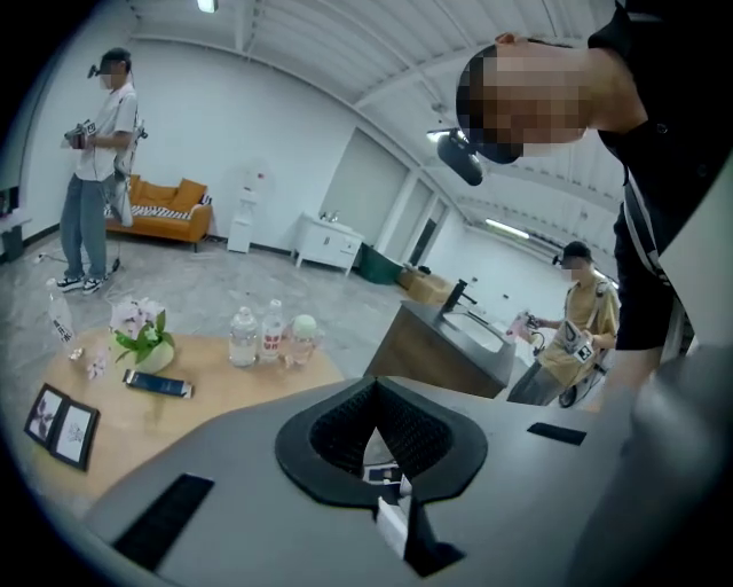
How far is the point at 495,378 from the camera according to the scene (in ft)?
1.374

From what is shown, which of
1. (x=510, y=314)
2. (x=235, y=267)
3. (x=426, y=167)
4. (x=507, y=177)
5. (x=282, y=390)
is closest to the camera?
(x=282, y=390)

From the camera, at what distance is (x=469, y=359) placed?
486 mm

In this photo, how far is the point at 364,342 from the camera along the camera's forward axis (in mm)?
1615

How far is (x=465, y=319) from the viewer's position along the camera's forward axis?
97.4 cm

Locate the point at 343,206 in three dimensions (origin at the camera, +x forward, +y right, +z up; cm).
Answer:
(300.6, -53.7, 158.4)

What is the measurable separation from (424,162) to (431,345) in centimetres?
395.3

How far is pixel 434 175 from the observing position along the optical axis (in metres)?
3.410

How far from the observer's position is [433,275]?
3962 mm

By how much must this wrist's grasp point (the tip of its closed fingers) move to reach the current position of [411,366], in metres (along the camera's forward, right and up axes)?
(0.535, 0.149, -0.240)

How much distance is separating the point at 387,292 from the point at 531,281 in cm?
403.8

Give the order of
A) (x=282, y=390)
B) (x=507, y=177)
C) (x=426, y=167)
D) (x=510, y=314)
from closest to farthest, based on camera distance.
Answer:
1. (x=282, y=390)
2. (x=507, y=177)
3. (x=426, y=167)
4. (x=510, y=314)

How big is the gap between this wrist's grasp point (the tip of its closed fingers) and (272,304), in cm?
43.8

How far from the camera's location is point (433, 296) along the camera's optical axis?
11.421 ft

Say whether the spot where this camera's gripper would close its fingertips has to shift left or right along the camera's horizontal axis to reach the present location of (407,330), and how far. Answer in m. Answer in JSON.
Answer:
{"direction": "right", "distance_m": 0.133}

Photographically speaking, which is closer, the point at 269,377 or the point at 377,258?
the point at 269,377

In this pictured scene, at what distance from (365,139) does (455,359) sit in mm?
3582

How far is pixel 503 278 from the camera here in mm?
4255

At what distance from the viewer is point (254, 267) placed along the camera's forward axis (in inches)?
75.73

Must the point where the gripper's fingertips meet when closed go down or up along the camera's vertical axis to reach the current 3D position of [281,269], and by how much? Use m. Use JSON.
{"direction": "up", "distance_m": 0.356}

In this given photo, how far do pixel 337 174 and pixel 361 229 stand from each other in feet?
3.923

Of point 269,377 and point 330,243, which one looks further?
point 330,243

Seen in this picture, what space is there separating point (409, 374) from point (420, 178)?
164.51 inches

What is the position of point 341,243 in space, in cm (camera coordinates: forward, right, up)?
(279.5, -49.9, 80.7)

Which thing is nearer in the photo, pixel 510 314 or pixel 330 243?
pixel 330 243

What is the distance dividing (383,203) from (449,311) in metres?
3.237

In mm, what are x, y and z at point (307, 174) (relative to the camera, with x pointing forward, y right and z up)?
(2313, -1006, 1833)
